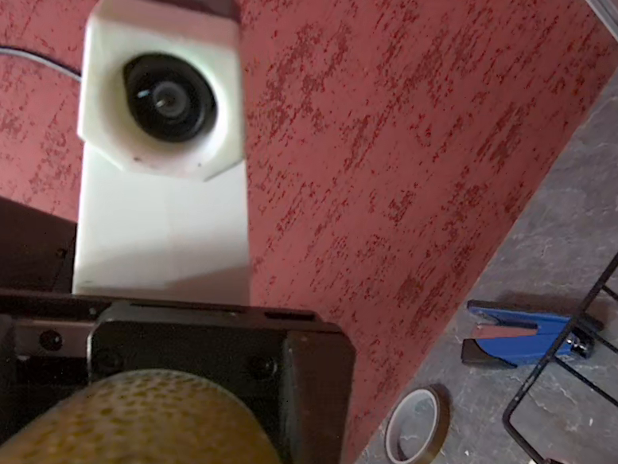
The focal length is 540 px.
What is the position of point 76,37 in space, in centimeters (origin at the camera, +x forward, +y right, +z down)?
(57.5, -21.3, -16.6)

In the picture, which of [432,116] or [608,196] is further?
[432,116]

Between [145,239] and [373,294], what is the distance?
546 mm

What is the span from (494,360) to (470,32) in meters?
0.363

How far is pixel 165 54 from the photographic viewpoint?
129 mm

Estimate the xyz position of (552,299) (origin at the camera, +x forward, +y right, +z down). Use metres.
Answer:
(0.503, 0.243, 0.063)

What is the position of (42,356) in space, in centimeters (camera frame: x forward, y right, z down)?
(13.5, -6.2, 2.9)

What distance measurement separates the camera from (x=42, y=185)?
1.947ft

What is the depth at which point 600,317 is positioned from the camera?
44.1cm

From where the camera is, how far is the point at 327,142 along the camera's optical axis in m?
0.636

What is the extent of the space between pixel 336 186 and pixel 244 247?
49.0 cm

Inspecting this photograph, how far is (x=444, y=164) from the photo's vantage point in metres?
0.666

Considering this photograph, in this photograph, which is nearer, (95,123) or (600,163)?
(95,123)

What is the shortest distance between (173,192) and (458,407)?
46.8cm

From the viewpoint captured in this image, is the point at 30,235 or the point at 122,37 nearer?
the point at 122,37

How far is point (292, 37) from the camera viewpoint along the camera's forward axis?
0.610 m

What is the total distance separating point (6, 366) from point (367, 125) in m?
0.547

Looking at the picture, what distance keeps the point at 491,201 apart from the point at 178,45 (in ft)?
2.043

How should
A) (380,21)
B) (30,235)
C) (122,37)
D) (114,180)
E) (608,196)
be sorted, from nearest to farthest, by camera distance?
(122,37)
(114,180)
(30,235)
(608,196)
(380,21)

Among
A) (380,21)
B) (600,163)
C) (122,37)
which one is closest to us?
(122,37)

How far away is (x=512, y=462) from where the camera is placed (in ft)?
1.431

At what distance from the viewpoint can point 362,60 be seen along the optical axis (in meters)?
0.627

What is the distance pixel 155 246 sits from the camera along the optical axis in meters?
0.158
